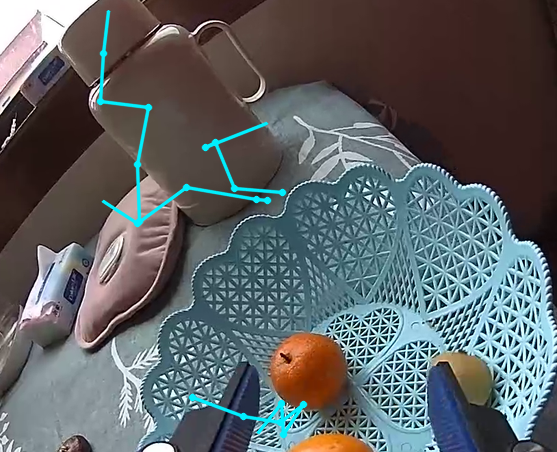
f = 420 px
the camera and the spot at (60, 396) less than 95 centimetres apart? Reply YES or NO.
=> YES.
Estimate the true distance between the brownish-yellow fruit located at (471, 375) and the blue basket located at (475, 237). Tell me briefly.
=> roughly 6.6 centimetres
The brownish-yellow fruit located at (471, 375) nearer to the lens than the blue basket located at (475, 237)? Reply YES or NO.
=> YES.
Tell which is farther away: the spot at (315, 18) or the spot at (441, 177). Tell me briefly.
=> the spot at (315, 18)
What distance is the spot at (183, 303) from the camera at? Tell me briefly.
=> Approximately 35.2 centimetres.
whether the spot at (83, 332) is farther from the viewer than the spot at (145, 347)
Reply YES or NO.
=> YES.
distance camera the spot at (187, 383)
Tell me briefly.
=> Maybe 23.5 centimetres.
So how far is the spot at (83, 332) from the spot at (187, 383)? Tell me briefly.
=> About 24.3 centimetres.
